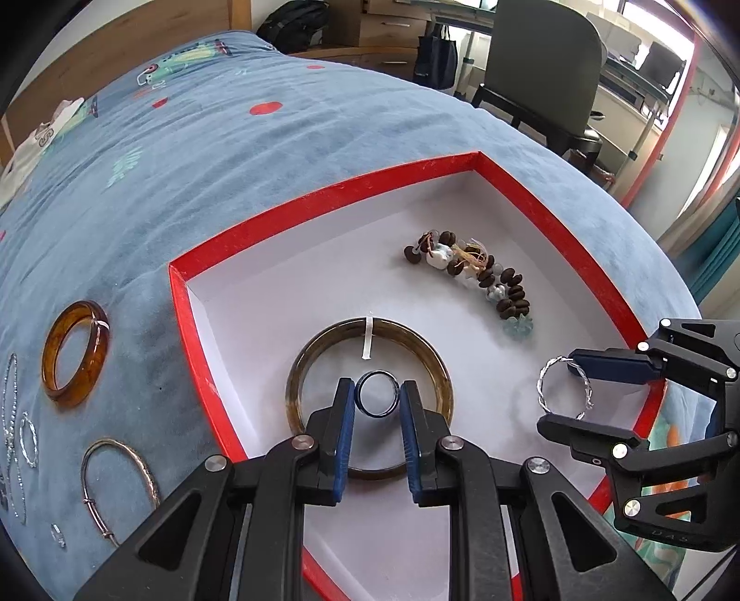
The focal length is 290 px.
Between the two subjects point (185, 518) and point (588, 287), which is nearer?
point (185, 518)

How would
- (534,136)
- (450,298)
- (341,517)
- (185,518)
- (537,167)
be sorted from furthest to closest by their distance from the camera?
1. (534,136)
2. (537,167)
3. (450,298)
4. (341,517)
5. (185,518)

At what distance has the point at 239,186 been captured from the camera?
0.18 meters

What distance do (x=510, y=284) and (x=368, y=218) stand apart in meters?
0.09

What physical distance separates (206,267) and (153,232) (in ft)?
0.31

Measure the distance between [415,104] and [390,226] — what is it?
0.797ft

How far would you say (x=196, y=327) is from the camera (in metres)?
0.11

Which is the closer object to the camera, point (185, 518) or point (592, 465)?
point (185, 518)

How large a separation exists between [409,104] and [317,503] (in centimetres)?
38.1

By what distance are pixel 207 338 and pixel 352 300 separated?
76 millimetres

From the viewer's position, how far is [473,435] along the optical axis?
11.9cm

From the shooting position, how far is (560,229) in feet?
0.47

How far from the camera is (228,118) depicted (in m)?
0.26

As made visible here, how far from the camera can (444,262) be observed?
0.499ft

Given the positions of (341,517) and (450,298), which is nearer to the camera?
(341,517)

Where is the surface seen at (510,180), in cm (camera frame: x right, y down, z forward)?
(8.8, -8.7, 15.5)

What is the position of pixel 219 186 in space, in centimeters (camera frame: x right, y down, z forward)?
(-12.2, -10.1, 18.2)

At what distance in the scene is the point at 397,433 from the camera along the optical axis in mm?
117

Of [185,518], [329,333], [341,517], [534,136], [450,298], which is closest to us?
[185,518]

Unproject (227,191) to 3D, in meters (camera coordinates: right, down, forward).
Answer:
(-0.111, -0.093, 0.179)

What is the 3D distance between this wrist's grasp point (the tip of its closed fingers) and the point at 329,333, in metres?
0.03

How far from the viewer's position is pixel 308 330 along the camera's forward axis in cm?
13.4

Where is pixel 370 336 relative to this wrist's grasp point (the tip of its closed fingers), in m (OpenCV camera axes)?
(-0.002, -0.024, 0.003)

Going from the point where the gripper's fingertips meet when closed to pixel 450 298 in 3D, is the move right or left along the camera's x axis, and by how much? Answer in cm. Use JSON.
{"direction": "right", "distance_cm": 4.1}

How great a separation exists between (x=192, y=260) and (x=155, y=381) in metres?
0.06

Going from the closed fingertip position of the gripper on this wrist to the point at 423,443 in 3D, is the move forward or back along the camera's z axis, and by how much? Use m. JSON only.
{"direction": "back", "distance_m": 0.051}

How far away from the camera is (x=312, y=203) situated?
133mm
